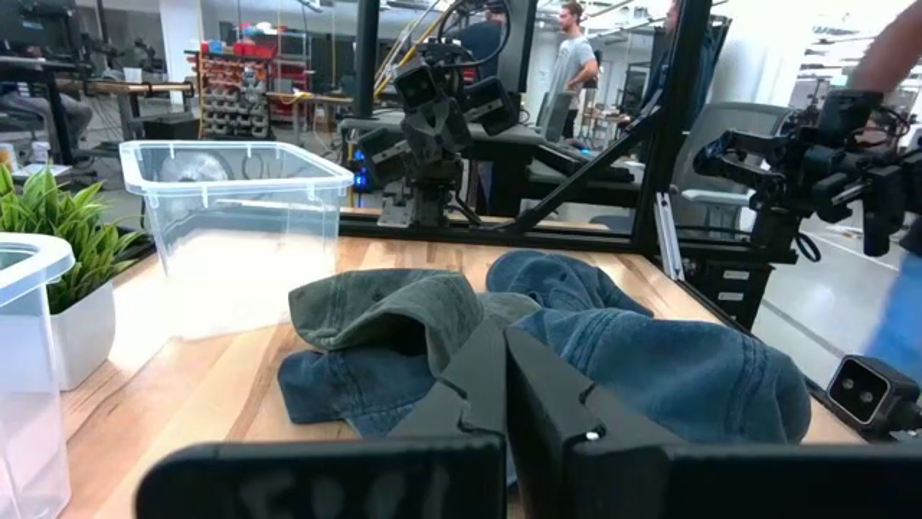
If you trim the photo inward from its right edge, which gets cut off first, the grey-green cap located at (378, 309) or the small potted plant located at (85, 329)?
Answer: the grey-green cap
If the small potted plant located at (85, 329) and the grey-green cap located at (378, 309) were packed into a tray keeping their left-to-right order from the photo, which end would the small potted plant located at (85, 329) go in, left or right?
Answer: left
